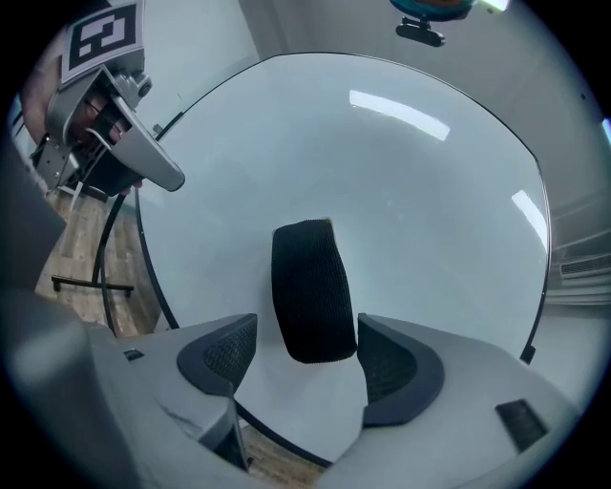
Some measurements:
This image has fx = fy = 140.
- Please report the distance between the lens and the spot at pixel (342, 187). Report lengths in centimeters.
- 15.0 cm
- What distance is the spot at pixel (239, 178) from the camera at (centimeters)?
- 18.1 cm
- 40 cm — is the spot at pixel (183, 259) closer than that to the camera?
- Yes
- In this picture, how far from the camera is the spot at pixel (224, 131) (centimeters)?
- 22.7 cm
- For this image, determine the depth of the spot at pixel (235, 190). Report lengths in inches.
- 7.0 in
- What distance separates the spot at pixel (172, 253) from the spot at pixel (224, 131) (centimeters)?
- 25.2 cm
